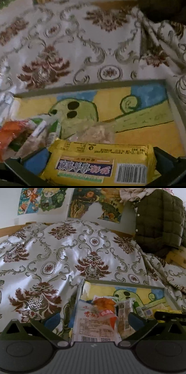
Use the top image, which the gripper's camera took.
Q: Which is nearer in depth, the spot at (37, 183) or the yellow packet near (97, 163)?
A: It's the spot at (37, 183).
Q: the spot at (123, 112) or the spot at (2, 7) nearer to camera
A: I'd say the spot at (123, 112).
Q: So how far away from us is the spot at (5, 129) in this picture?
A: Around 221 millimeters.
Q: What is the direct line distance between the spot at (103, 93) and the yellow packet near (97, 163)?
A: Looks like 205 millimeters.
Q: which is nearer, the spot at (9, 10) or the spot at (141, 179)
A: The spot at (141, 179), I think.
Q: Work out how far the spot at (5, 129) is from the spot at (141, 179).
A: approx 219 millimeters
